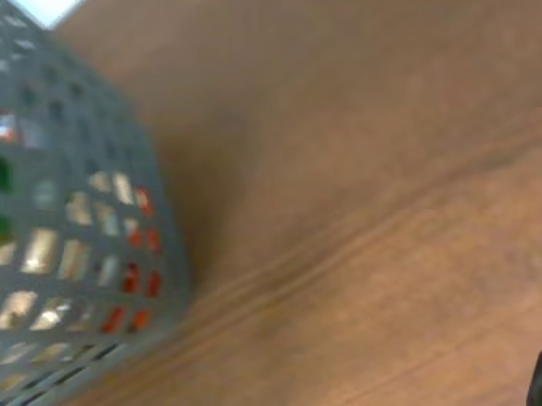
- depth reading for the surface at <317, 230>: 13.2 inches
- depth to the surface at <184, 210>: 15.6 inches
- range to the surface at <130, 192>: 13.4 inches
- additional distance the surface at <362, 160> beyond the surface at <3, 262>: 4.4 inches
